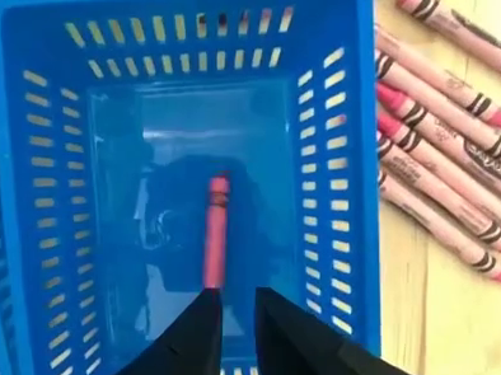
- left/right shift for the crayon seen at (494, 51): right 111 mm
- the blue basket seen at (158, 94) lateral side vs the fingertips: left
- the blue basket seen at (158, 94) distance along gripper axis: 87 mm
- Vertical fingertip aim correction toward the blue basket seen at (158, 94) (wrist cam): up
